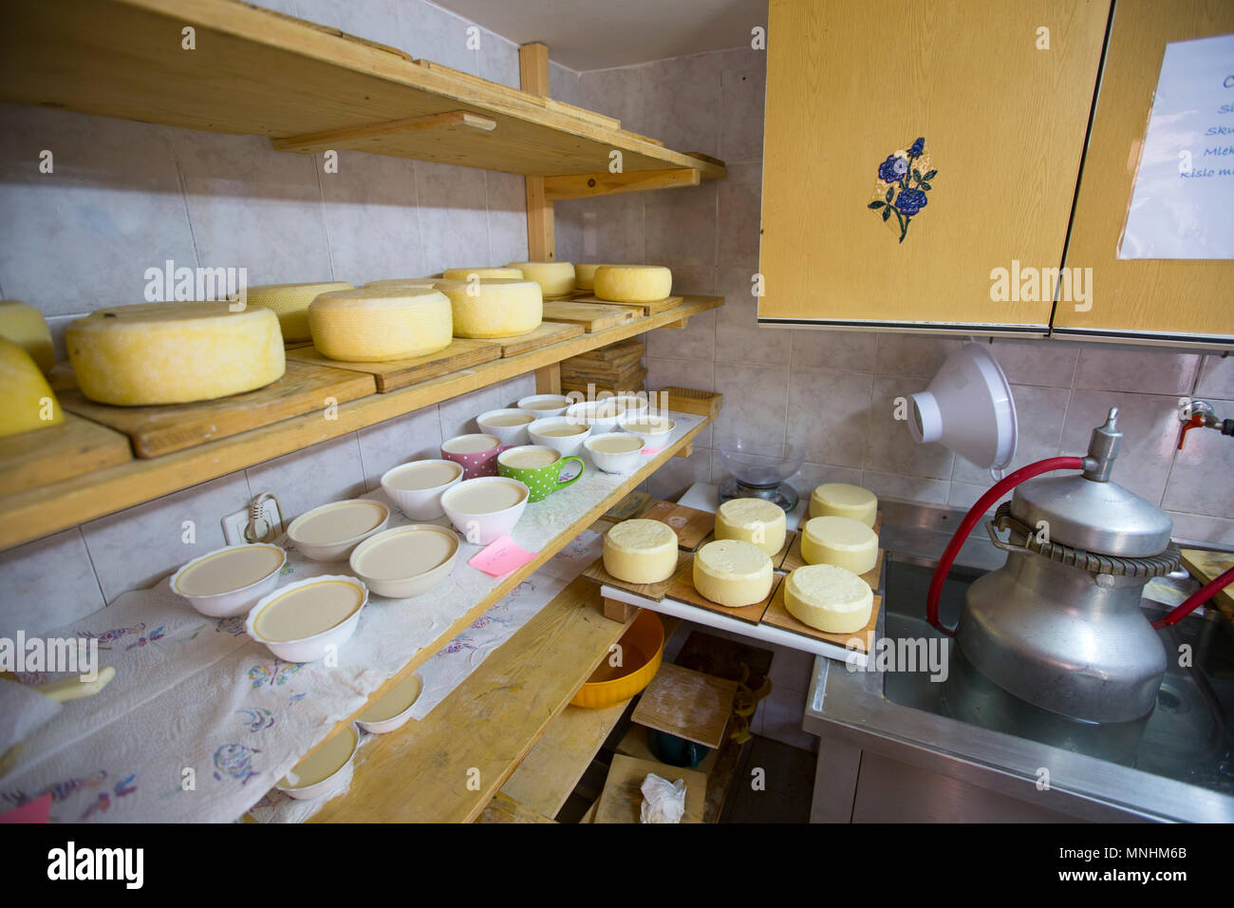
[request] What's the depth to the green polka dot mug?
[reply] 104.1 cm
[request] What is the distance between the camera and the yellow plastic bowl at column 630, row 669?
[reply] 136.1 cm
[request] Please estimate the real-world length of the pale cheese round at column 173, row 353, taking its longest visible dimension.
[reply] 18.9 cm
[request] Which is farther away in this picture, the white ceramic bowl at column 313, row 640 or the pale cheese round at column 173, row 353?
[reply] The white ceramic bowl
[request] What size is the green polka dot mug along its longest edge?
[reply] 12.8 cm
